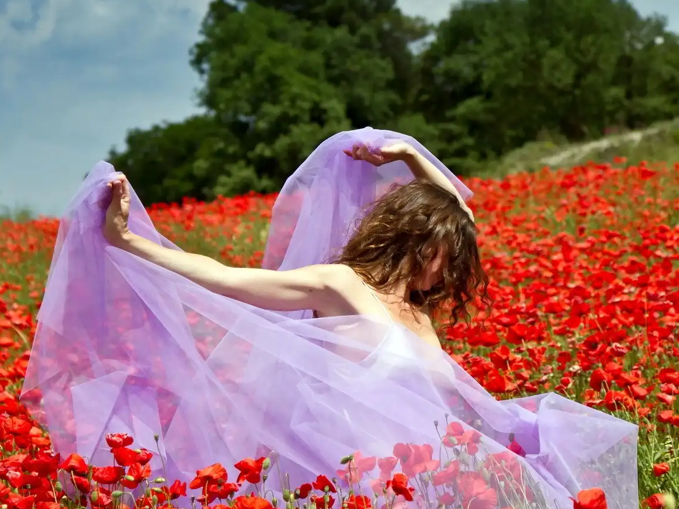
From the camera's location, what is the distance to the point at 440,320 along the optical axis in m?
5.64

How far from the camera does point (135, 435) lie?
3634 millimetres

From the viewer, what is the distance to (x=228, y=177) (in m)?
36.5

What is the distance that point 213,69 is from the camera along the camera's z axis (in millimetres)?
38045

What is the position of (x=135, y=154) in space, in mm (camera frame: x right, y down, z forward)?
(-9070, -4457, 44755)

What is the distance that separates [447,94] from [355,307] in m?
40.7

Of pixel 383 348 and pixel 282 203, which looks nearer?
pixel 383 348

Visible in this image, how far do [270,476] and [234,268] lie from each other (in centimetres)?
77

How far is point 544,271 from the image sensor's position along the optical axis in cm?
643

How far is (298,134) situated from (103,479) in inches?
1277

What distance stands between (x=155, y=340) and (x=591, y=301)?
3.29 metres

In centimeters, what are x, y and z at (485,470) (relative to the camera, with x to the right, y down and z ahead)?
(44, 66, 308)

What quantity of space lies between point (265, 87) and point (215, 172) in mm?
3721

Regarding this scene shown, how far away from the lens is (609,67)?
39.0m

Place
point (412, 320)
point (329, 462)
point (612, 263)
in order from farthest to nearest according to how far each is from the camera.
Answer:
point (612, 263), point (412, 320), point (329, 462)

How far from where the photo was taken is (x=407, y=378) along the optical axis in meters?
3.44

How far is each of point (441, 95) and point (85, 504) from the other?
136 feet

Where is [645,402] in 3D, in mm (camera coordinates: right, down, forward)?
(1328, 645, 4433)

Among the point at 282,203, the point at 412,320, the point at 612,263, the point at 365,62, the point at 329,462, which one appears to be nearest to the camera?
the point at 329,462

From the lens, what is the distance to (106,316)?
3961 millimetres

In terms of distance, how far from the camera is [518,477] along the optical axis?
309 centimetres

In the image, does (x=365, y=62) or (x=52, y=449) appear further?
(x=365, y=62)

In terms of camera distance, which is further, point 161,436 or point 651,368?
point 651,368
